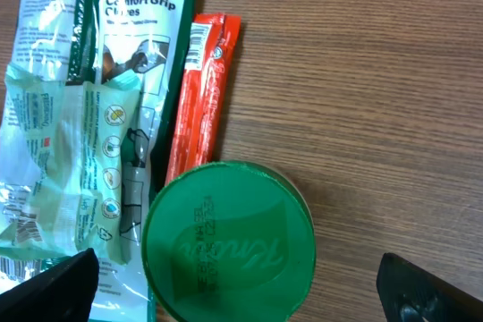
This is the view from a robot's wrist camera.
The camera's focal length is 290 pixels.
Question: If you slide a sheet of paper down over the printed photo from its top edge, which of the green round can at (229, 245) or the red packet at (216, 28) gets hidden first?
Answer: The red packet.

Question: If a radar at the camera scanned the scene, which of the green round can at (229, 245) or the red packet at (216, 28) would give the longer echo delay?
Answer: The red packet.

